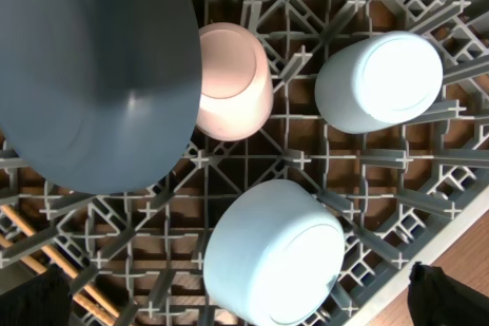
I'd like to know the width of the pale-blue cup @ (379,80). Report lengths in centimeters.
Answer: 5.8 cm, roughly.
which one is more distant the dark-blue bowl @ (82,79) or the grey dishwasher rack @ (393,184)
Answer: My answer is the grey dishwasher rack.
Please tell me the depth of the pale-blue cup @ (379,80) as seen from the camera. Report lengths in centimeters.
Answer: The camera is 21.5 cm from the pale-blue cup @ (379,80).
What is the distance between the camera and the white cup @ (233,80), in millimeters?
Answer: The depth is 214 mm.
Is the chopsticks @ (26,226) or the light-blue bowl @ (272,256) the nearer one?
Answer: The closer one is the light-blue bowl.
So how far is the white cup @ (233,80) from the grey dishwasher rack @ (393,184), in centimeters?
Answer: That's roughly 21.8 cm.
